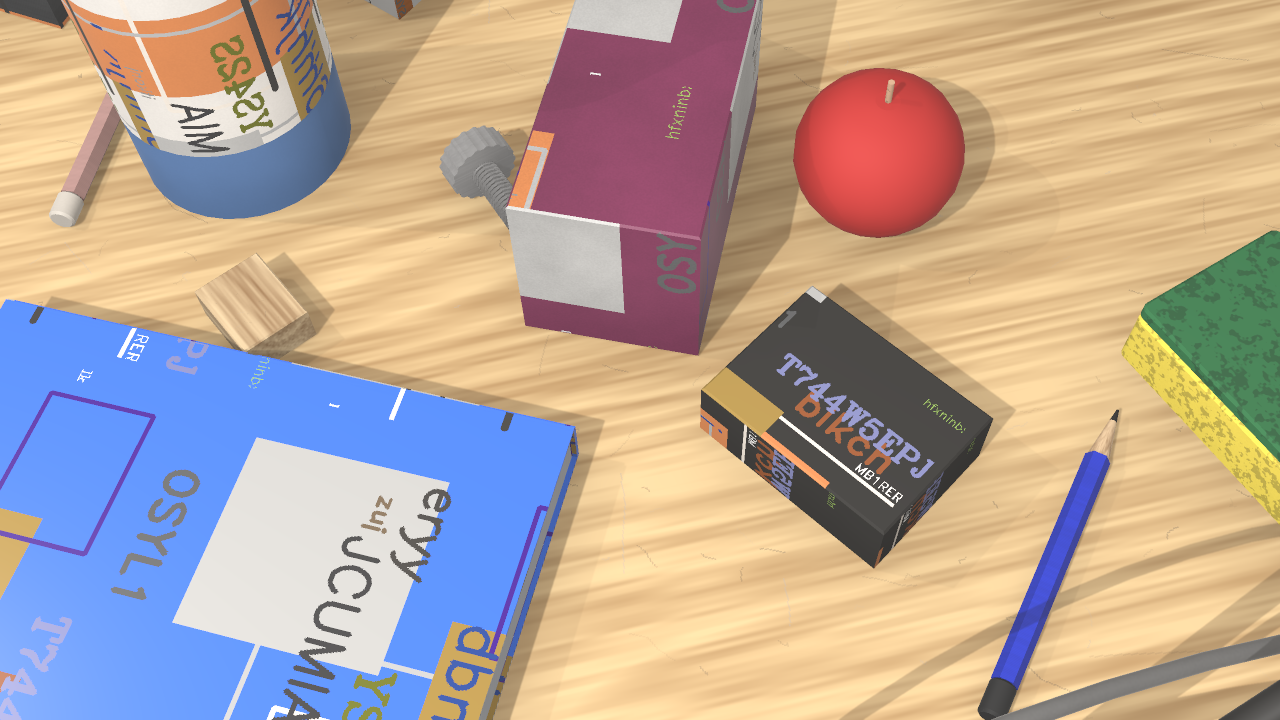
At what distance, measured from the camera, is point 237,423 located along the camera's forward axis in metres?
0.512

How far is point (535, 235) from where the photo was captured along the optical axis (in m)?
0.502

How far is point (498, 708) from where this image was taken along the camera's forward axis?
47.8 centimetres

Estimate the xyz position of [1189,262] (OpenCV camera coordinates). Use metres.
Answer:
(0.218, -0.039, 0.566)

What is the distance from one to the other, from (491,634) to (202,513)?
11.2 centimetres

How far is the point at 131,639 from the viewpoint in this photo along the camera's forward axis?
1.543 feet

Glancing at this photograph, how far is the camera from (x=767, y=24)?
63.7 centimetres

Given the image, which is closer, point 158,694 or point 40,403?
point 158,694

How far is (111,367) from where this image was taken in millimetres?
525

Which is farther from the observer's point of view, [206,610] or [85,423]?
[85,423]

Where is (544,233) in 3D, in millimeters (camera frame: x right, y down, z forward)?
(-33, -44, 500)

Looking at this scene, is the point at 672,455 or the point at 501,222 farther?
the point at 501,222

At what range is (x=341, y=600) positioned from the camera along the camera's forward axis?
476mm

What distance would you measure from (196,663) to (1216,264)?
386 mm

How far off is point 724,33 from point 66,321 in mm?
270

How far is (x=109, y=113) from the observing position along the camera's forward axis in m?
0.606

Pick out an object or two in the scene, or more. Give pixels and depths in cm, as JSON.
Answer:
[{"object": "box", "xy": [843, 424], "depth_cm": 49.7}, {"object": "pencil", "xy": [1048, 577], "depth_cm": 48.9}]

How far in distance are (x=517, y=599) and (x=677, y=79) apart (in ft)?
0.641
